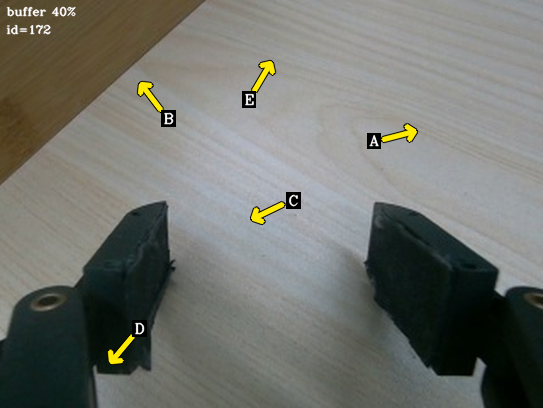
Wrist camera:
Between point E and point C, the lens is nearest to point C.
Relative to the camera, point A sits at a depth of 13.9 cm.
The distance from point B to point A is 10.5 cm.
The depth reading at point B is 14.2 cm.
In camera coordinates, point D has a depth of 6.4 cm.
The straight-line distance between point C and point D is 6.2 cm.
